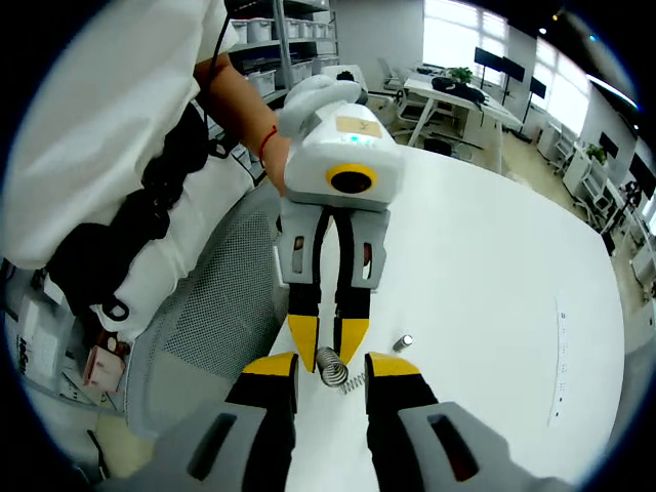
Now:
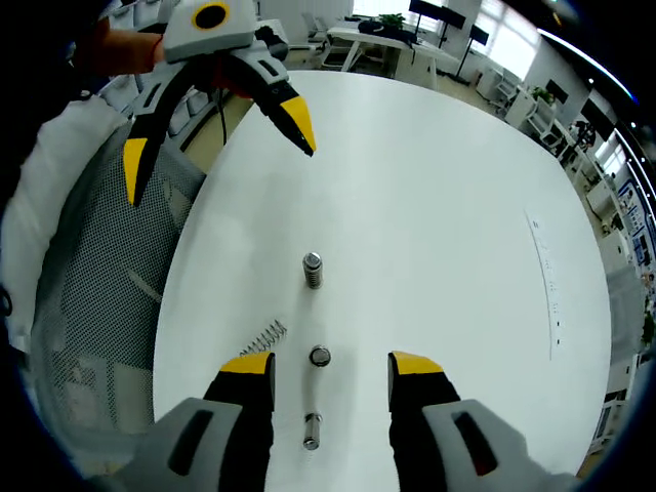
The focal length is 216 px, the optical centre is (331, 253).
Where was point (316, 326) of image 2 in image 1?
hidden
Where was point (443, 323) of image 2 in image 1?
[471, 386]
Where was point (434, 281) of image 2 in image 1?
[472, 357]
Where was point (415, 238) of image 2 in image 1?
[467, 325]
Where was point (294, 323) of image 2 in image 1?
hidden
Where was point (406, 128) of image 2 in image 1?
[477, 225]
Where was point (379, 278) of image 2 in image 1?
[438, 351]
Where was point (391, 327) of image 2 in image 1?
[438, 383]
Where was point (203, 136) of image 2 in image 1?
hidden
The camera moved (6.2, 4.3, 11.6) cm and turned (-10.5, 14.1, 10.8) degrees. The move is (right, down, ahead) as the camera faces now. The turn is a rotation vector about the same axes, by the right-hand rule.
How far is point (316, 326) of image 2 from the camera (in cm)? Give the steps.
Match in image 1: hidden, so can't triangulate
Estimated depth: about 20.6 cm
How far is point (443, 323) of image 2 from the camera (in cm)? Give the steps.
Match in image 1: (471, 386)
Lens distortion: too large to triangulate
Estimated depth: about 21.2 cm
